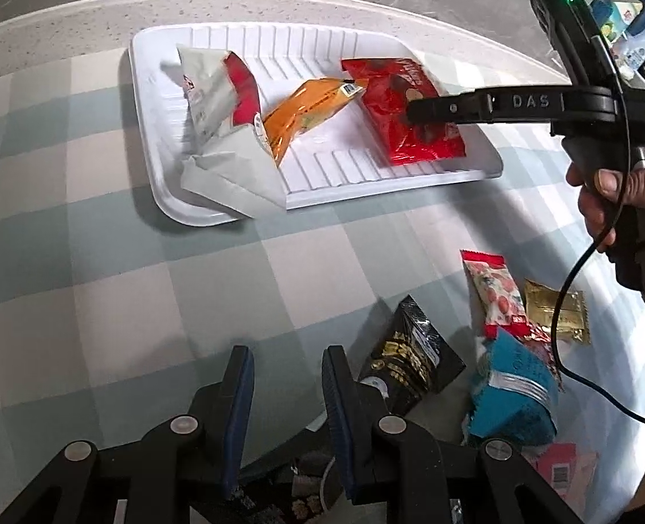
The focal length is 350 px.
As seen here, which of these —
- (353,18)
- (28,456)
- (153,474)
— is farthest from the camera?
(353,18)

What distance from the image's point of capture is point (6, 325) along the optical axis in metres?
0.13

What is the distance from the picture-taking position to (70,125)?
190 millimetres

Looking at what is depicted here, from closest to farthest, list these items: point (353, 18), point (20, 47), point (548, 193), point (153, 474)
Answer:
1. point (153, 474)
2. point (20, 47)
3. point (353, 18)
4. point (548, 193)

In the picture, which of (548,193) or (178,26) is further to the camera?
(548,193)

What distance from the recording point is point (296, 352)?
179 mm

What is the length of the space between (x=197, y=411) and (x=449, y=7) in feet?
1.56

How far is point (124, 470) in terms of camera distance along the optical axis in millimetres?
60

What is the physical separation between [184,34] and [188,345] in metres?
0.25

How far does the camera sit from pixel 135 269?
168mm

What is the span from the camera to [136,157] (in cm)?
19.8

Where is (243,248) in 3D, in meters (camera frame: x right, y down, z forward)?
(-0.044, -0.008, 0.195)

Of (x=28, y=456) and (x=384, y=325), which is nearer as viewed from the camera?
(x=28, y=456)

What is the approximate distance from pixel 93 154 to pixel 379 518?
0.28 metres

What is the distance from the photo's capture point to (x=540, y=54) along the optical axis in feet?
1.54

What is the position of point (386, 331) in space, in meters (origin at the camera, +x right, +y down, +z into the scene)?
(0.036, 0.038, 0.193)

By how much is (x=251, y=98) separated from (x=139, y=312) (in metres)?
0.13

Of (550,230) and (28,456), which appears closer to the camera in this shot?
(28,456)

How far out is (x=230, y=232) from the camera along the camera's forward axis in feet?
0.65

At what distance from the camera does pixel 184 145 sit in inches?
8.37

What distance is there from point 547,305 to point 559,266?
0.09m

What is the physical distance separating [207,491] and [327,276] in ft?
0.49

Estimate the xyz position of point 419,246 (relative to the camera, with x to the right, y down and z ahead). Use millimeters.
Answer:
(67, -11, 240)
